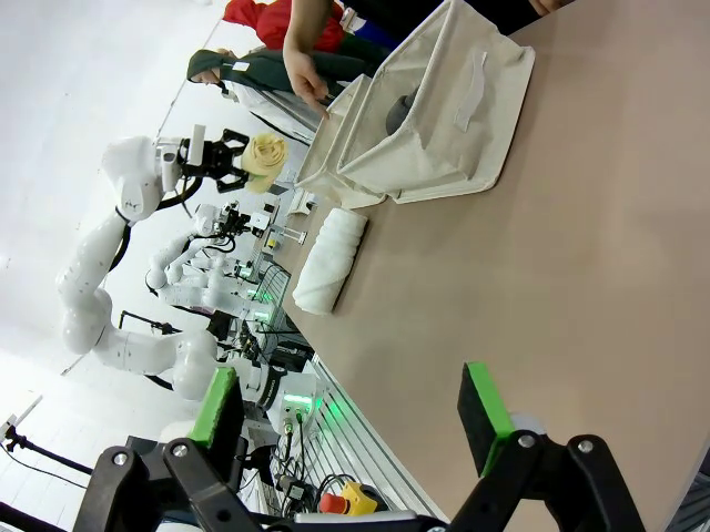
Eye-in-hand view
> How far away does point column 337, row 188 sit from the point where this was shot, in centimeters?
80.5 cm.
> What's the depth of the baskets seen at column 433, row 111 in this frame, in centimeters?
Roughly 39.7 cm from the viewpoint.
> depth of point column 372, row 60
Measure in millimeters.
Maybe 1940 mm.
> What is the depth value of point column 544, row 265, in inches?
12.9 in from the camera.
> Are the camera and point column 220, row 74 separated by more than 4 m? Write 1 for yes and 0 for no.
0
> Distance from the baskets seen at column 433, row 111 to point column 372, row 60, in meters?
Best guess: 1.824 m.
